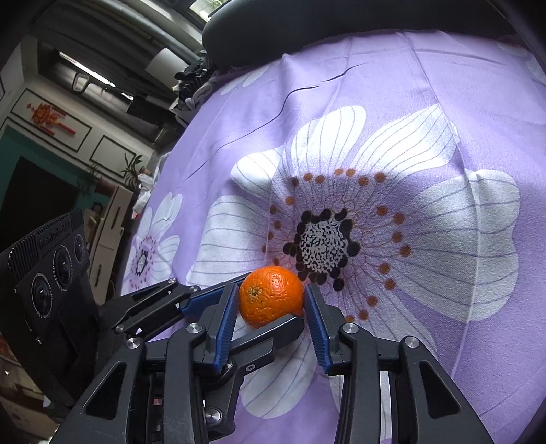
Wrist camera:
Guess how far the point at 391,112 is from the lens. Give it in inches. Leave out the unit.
5.1
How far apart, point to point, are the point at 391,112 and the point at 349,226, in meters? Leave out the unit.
0.101
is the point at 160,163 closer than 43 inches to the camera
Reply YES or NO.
YES
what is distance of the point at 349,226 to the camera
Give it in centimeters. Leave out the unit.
11.2
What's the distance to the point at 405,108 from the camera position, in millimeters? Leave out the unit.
123
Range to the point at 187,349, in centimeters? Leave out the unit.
6.1
